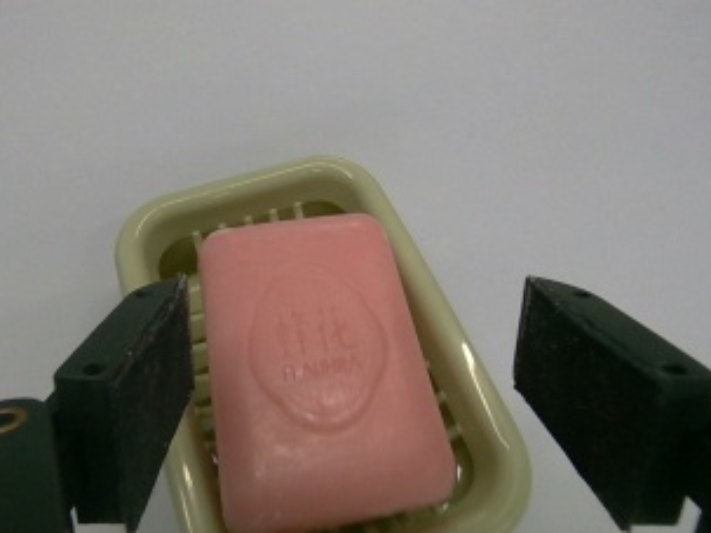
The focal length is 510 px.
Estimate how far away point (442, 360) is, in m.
0.143
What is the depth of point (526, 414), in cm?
16.2
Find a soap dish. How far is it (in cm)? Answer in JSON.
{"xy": [315, 186], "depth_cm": 16.8}
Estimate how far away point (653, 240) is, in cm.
19.5
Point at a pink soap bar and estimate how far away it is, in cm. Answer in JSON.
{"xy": [336, 459], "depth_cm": 10.7}
